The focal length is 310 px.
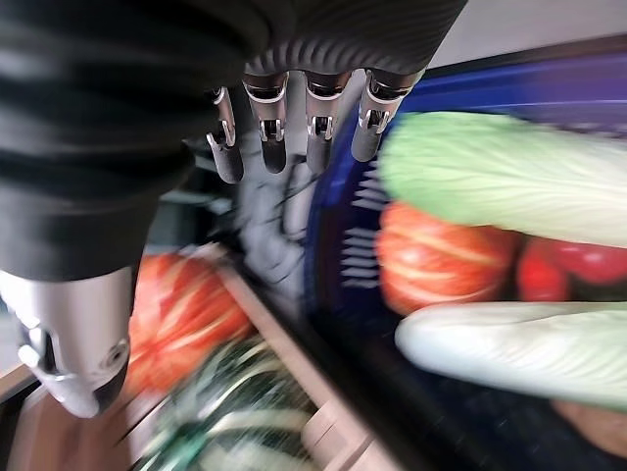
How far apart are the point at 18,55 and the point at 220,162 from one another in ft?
0.387

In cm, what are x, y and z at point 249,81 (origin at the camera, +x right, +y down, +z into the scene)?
(-1.7, -5.8, 10.7)

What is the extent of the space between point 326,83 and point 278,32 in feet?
0.217

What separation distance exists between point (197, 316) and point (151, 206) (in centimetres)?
40.7

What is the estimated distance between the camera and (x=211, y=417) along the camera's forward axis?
1.052 ft

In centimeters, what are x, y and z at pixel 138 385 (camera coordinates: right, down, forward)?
(-21.8, 18.4, 42.5)

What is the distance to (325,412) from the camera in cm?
28.2

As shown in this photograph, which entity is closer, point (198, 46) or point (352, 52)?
point (198, 46)

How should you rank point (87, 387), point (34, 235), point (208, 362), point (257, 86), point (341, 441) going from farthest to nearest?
point (208, 362) → point (341, 441) → point (257, 86) → point (87, 387) → point (34, 235)

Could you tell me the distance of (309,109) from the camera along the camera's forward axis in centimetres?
14.5

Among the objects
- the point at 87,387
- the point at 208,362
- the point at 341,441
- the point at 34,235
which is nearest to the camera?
the point at 34,235

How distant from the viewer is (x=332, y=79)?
0.396 feet

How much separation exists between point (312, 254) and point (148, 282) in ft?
0.829

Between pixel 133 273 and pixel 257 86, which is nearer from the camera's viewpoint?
pixel 133 273

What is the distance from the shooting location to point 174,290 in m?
0.461

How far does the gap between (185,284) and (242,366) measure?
17.9cm

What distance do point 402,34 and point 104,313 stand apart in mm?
90

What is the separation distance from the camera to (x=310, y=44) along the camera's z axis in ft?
0.231

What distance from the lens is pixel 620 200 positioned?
19.7 cm

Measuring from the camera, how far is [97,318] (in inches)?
2.48

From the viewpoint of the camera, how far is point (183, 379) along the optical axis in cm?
39.5

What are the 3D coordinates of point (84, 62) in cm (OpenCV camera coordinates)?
(-2.8, -2.5, 4.1)

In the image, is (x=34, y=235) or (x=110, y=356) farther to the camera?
(x=110, y=356)
